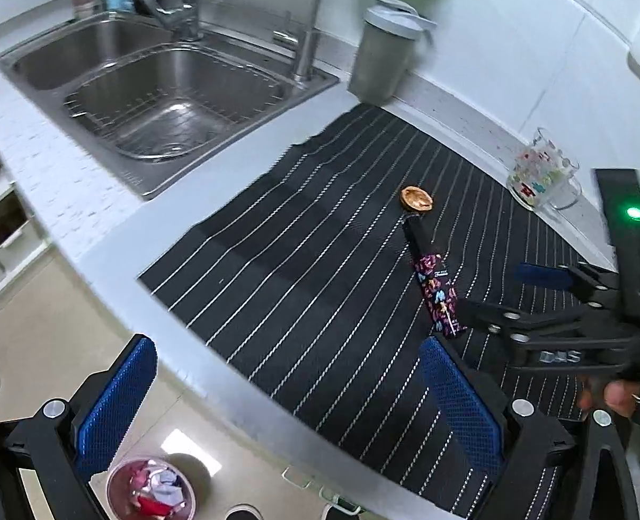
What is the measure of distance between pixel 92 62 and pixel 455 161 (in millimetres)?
928

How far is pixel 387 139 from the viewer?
0.424m

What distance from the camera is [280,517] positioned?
0.756m

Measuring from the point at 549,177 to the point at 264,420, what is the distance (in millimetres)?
465

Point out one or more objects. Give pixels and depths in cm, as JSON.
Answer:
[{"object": "bench", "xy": [72, 187], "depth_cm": 26.2}, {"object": "steel sink", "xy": [174, 102], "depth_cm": 55.6}, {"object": "floor", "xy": [178, 442], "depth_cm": 80.8}, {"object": "striped mat", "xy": [312, 272], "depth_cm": 27.8}]

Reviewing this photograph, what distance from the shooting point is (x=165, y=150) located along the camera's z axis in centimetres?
51.3

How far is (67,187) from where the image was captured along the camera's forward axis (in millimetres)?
261

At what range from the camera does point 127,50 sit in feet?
2.084

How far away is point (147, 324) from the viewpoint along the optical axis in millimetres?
218

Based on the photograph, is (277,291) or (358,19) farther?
(358,19)

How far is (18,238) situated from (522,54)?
1.462 m

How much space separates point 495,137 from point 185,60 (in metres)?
0.580

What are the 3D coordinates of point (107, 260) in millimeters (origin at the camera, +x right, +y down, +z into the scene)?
(-179, 2, 235)

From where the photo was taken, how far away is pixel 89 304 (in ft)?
3.097

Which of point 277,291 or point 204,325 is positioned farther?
point 277,291

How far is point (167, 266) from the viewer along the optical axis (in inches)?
9.72

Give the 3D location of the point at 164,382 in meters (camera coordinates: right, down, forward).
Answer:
(-0.482, 0.393, 0.897)
